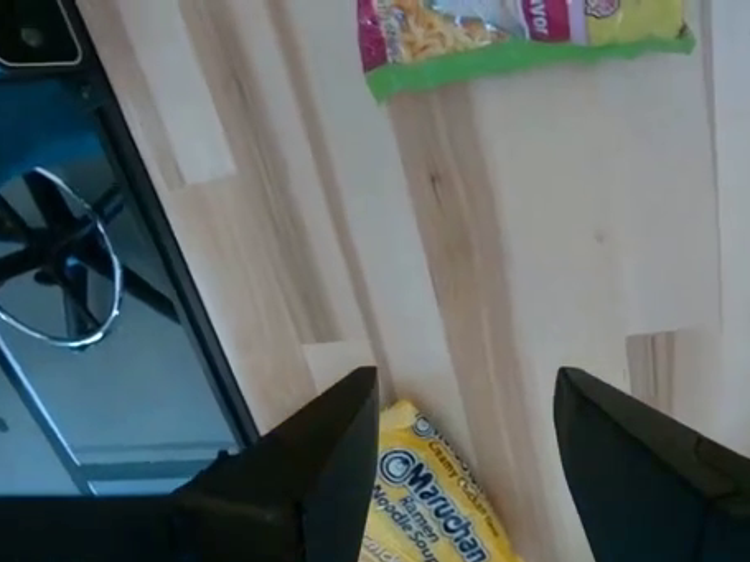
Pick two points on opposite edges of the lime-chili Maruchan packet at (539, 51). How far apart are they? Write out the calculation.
Physical size ≈ 12.2 cm
Edge pixels: (361, 51), (691, 51)
Size in pixels = 691 - 361 = 330 px
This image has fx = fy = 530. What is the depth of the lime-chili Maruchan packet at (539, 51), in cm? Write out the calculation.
Distance = focal length * physical size / size in pixels = 530 * 12.2 / 330 = 19.6 cm
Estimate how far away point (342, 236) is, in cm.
27.8
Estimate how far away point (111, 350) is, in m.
1.382
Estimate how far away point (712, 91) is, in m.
0.210
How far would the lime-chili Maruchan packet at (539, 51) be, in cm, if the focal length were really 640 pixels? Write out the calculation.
Distance = focal length * physical size / size in pixels = 640 * 12.2 / 330 = 23.7 cm
